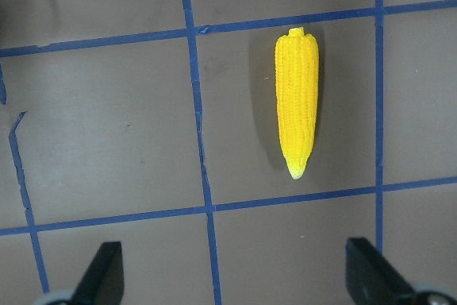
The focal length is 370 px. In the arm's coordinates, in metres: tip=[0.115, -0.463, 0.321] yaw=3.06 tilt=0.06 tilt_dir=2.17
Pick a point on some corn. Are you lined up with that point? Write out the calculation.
Corn: pixel (295, 47)
Where the gripper would land: (206, 123)
Error right in the image: about 0.102 m
Error up in the image: about 0.093 m
Image right, in the arm's axes = (cos(yaw), sin(yaw)) = (cos(3.06), sin(3.06)) = (-0.997, 0.082)
Image up, in the arm's axes = (-sin(yaw), cos(yaw)) = (-0.082, -0.997)
Move = error right * image right + error up * image up = 0.102 * (-0.997, 0.082) + 0.093 * (-0.082, -0.997) = (-0.109, -0.084) m
Goal = tip + move = (0.115, -0.463) + (-0.109, -0.084) = (0.006, -0.547) m
Length of the move = sqrt((-0.109)^2 + (-0.084)^2) = 0.138 m
Lined up (within 0.02 m)? 0.138 >= 0.02, so no
